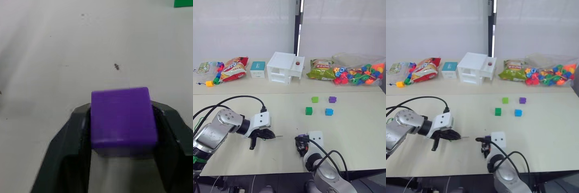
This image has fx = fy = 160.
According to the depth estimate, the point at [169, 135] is 6.2 cm from the camera.
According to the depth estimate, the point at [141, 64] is 12.1 cm from the camera.
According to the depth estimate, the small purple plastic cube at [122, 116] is 7.4 cm from the camera.
